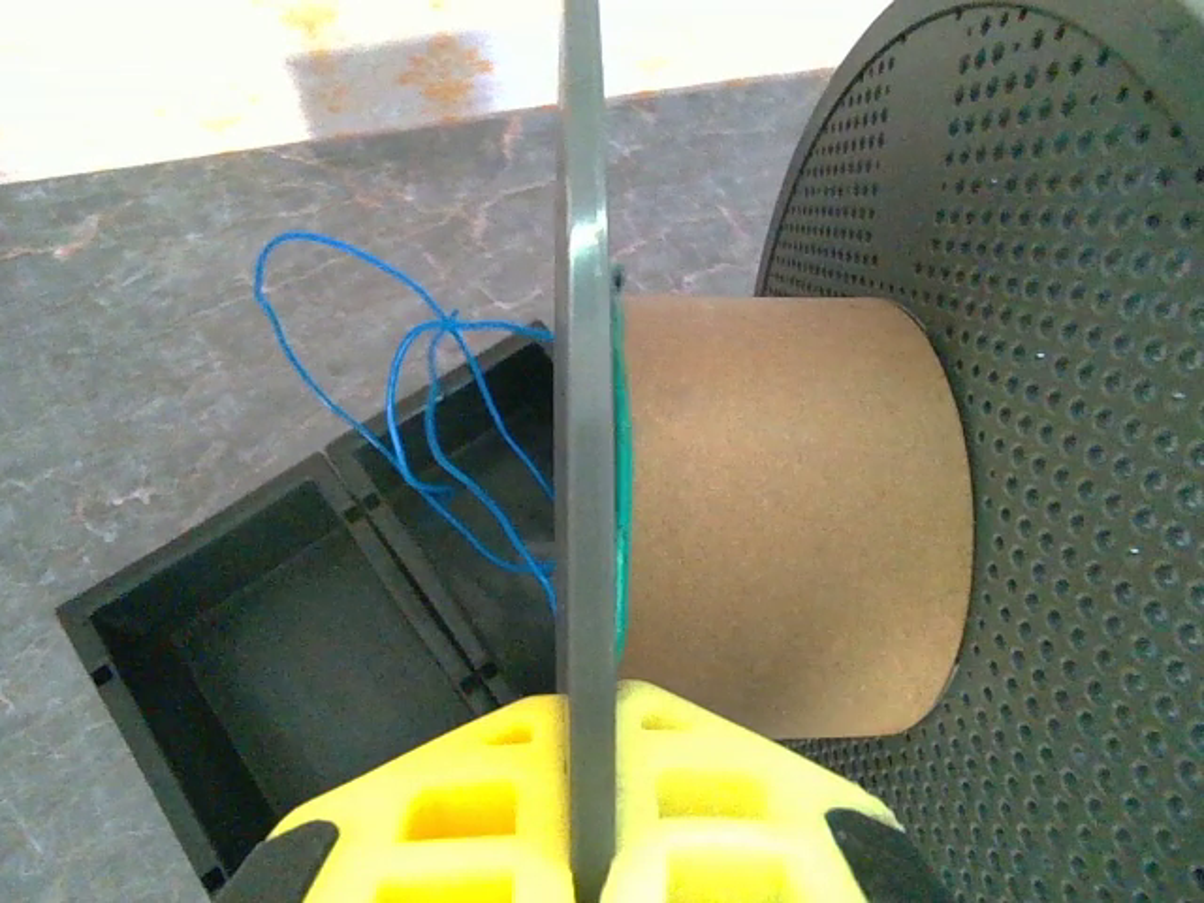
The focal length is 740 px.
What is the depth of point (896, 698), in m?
0.121
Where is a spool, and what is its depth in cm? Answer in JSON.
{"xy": [792, 510], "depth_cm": 11.1}
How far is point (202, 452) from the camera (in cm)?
40.1
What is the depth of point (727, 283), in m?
0.481
